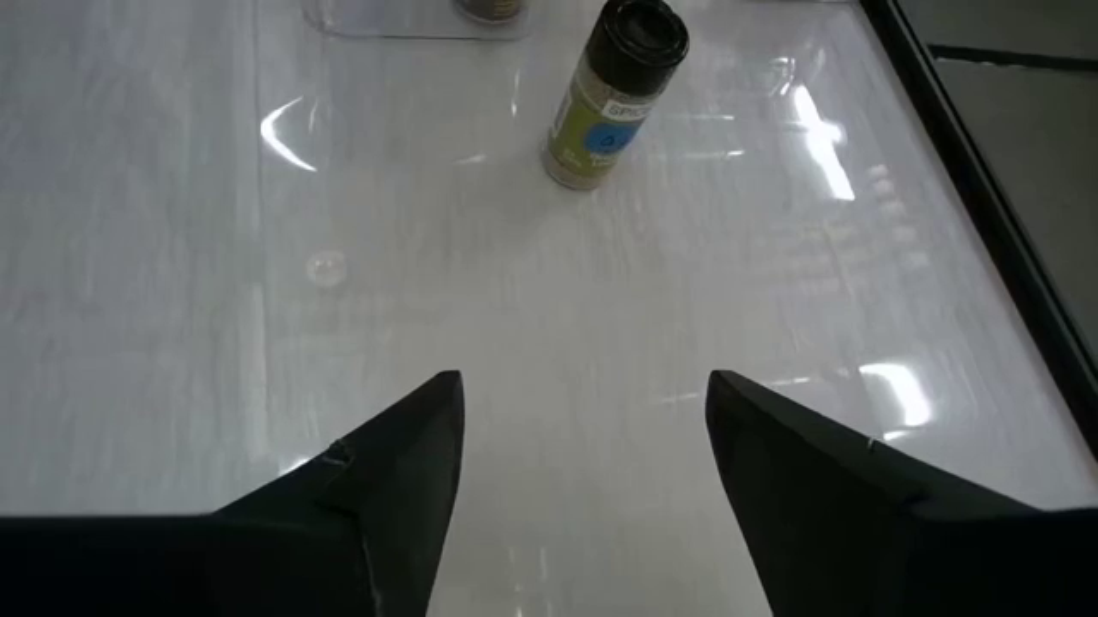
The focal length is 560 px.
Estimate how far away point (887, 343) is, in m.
0.367
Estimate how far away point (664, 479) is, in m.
0.293
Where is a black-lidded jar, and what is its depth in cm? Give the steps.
Location: (613, 95)
Edge pixels: (573, 73), (649, 111)
Size in pixels = sqrt((649 - 573)^2 + (111 - 73)^2) = 85 px
Physical size: about 4.2 cm
Distance = focal length * physical size / size in pixels = 560 * 4.2 / 85 = 27.7 cm
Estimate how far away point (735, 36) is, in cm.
43.7
